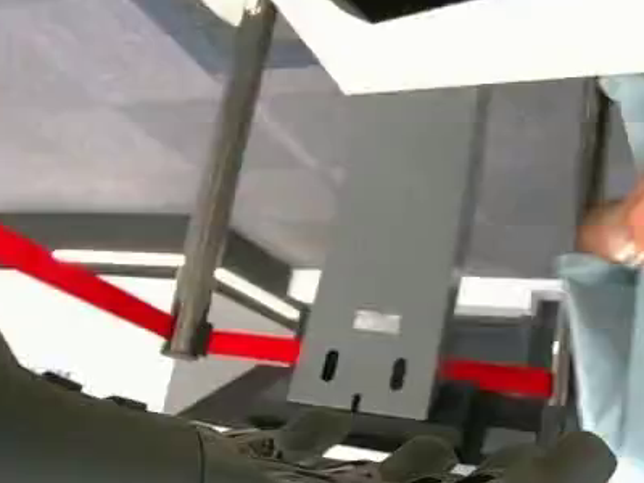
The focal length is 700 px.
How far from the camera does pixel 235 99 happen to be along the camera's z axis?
1.67m

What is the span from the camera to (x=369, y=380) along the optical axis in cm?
102.8

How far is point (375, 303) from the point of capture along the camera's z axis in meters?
1.08

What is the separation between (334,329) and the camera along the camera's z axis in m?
1.08

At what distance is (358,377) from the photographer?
40.71 inches
